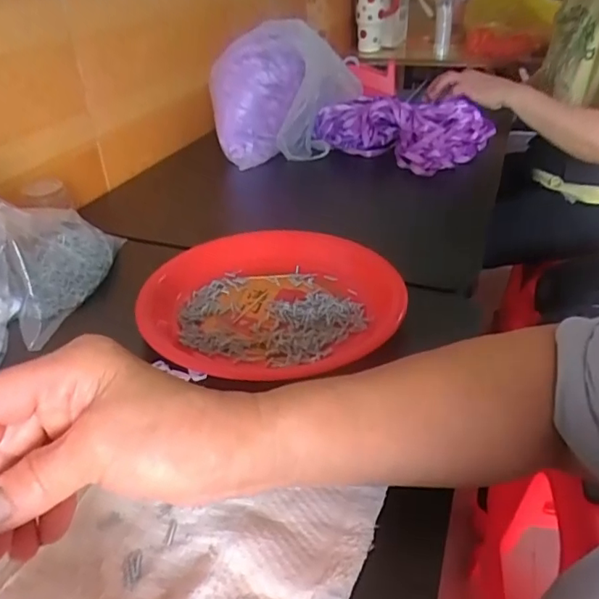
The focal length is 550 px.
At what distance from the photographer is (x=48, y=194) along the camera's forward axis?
1.928 feet

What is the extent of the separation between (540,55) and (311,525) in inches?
74.33

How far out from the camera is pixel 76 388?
23.2 centimetres

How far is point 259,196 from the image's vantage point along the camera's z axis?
2.892 ft

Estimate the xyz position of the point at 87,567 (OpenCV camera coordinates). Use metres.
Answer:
(-0.114, 0.144, 0.297)

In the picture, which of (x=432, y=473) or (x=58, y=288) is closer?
(x=432, y=473)

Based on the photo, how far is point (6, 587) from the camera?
0.915ft

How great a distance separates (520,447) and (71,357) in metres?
0.241

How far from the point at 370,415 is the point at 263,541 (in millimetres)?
92

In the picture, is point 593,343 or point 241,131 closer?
point 593,343

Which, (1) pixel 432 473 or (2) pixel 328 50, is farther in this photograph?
(2) pixel 328 50

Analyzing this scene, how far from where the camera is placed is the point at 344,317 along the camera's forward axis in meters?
0.490

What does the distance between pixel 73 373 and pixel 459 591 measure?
100.6 cm

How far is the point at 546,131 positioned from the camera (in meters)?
1.026

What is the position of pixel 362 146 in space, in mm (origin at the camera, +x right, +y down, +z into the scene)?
(100, -241, 873)

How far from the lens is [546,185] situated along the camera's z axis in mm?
1227

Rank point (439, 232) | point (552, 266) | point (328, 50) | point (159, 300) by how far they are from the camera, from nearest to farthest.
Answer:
point (159, 300) < point (328, 50) < point (439, 232) < point (552, 266)

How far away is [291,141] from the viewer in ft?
2.965

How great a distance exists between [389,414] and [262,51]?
0.626 metres

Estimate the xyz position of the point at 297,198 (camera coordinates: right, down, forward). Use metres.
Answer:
(-0.003, -0.161, 0.881)

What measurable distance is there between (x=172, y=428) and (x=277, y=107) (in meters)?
0.681

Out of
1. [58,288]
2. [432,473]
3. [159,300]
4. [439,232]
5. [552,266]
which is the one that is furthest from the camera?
[552,266]

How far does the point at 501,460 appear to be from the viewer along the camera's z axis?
31.2cm
